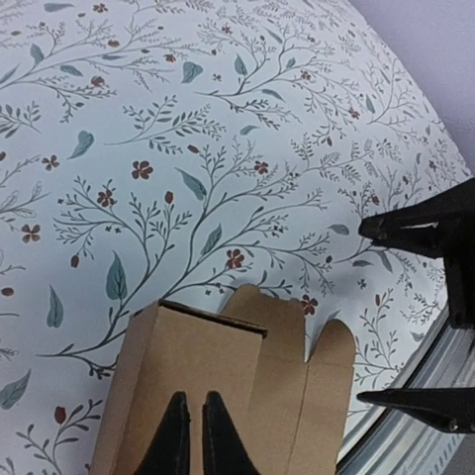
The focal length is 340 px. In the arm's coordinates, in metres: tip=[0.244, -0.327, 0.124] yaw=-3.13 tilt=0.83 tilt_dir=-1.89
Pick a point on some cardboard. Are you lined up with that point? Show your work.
Cardboard: at (177, 346)
Spot straight below the gripper: (169, 393)
Offset right in the picture ≈ 0.003 m
Offset up in the picture ≈ 0.019 m
Picture right, in the arm's axes = (cos(yaw), sin(yaw)) = (cos(-3.13), sin(-3.13)) = (-1.000, -0.012)
Picture up, in the arm's axes = (-sin(yaw), cos(yaw)) = (0.012, -1.000)
Move = offset right × picture right + offset up × picture up = 0.003 × (-1.000, -0.012) + 0.019 × (0.012, -1.000) = (-0.003, -0.019) m
New position = tip + move = (0.244, -0.327) + (-0.003, -0.019) = (0.241, -0.346) m
Length of the move = √((-0.003)² + (-0.019)²) = 0.019 m
Lined up (within 0.02 m)? 0.019 < 0.02, so yes
